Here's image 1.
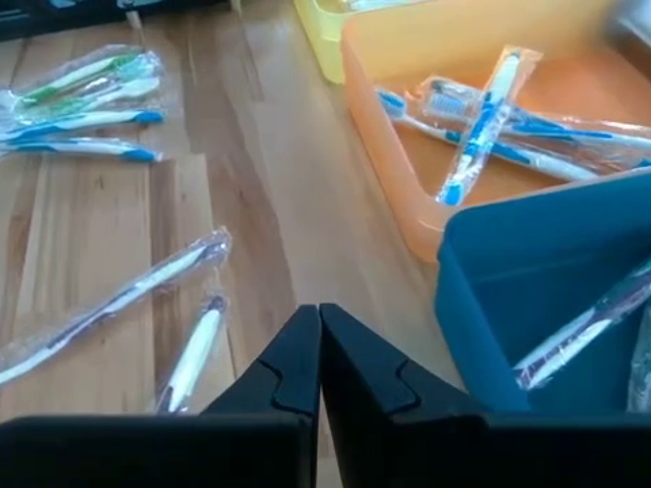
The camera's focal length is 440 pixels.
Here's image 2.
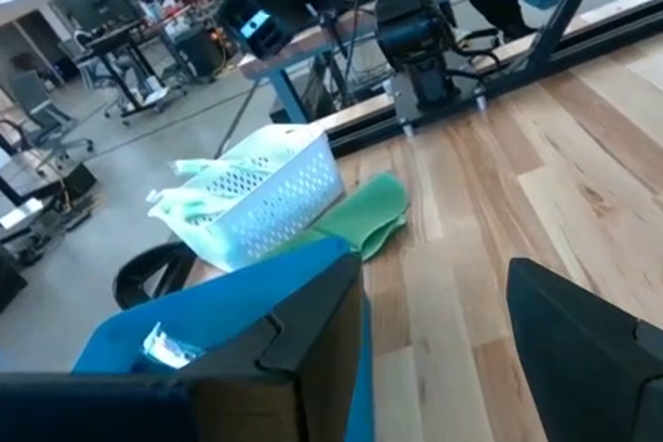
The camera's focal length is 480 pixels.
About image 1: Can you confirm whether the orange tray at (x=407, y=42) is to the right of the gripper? Yes.
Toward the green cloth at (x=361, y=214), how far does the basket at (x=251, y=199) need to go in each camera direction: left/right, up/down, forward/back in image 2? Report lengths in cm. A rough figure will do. 11 centimeters right; 2 centimeters down; 3 centimeters forward.
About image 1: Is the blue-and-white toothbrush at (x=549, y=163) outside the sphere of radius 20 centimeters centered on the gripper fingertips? Yes.
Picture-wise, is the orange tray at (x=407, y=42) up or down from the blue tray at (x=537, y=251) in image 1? Up.
